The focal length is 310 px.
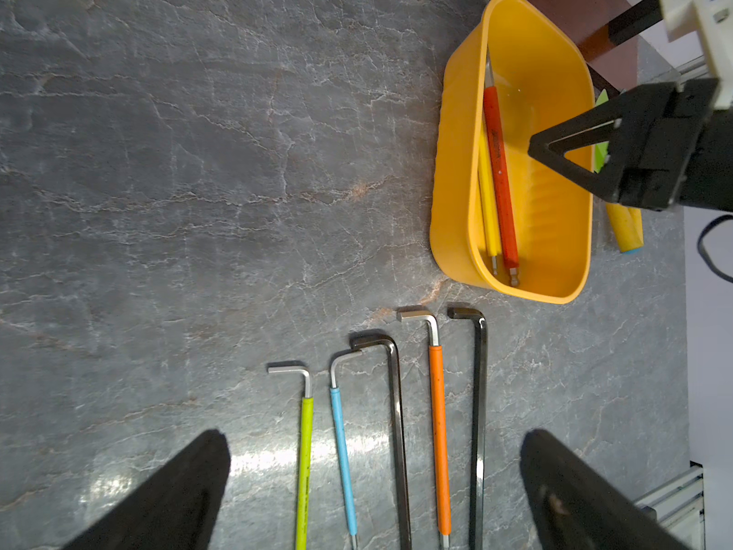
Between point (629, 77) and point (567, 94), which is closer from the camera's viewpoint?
point (567, 94)

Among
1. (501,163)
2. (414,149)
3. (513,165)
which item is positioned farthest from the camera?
(513,165)

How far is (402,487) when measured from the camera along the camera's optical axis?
26.3 centimetres

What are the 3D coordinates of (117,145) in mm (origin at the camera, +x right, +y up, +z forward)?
(-149, 72, 185)

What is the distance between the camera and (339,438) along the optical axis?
0.782ft

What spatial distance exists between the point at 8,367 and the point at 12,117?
124 mm

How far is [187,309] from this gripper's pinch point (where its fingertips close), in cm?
15.8

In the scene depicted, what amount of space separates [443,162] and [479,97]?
0.182ft

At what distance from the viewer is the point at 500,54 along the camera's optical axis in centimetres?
31.4

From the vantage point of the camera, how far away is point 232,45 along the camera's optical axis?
0.217 meters

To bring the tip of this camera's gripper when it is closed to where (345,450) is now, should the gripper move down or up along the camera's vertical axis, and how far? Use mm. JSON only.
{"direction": "down", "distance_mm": 77}

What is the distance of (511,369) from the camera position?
0.337 m

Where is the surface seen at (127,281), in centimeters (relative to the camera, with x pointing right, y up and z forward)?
(-14.3, -0.4, 18.5)

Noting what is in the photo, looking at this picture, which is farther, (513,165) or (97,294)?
(513,165)

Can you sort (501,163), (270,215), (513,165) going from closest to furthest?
(270,215) < (501,163) < (513,165)

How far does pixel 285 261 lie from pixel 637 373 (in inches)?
21.81

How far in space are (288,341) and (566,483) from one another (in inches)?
7.31

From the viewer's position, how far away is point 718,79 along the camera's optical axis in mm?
168

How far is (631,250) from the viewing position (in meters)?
0.410

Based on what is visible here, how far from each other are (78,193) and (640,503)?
734mm

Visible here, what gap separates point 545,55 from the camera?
310 millimetres

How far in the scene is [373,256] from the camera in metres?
0.263

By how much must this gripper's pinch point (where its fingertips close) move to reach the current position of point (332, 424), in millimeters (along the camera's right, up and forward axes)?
(-27, -59, 145)

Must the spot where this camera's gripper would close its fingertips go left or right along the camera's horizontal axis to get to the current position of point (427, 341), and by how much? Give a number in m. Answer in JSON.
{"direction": "right", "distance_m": 0.056}

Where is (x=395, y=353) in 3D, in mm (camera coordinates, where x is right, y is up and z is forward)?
(24, -61, 261)

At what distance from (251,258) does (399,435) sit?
18.0 centimetres

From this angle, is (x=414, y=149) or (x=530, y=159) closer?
(x=414, y=149)
